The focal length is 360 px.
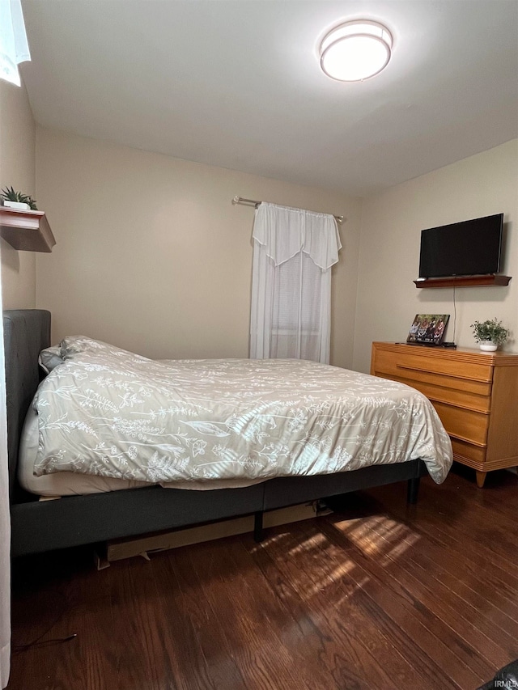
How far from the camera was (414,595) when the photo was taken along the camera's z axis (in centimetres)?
144

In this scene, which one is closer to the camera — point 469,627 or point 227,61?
point 469,627

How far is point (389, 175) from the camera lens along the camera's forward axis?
139 inches

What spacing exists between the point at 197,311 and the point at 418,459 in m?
2.33

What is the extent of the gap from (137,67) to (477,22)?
177 cm

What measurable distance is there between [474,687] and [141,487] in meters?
1.26

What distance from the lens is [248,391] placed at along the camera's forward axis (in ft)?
6.32

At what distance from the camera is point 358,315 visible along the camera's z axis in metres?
4.31

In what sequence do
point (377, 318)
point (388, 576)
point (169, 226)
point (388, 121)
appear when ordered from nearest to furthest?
point (388, 576), point (388, 121), point (169, 226), point (377, 318)

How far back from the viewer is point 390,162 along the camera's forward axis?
3199mm

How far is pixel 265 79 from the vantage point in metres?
2.14

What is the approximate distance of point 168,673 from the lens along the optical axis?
43.1 inches

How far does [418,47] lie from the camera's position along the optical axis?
184 centimetres

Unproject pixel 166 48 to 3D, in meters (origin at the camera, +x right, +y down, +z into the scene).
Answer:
(-0.50, -1.59, 1.93)

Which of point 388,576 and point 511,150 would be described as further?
point 511,150

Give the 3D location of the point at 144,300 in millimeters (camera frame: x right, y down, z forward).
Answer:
(-1048, -407, 3289)

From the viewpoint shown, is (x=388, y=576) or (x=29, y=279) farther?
(x=29, y=279)

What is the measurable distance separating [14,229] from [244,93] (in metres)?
1.61

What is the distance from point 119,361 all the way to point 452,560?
72.2 inches

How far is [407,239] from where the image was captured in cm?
366

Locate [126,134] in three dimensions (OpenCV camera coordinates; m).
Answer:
(-1.07, -1.69, 2.89)

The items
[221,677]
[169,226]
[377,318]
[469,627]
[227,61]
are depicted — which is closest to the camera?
[221,677]

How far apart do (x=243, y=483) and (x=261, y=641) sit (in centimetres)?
54
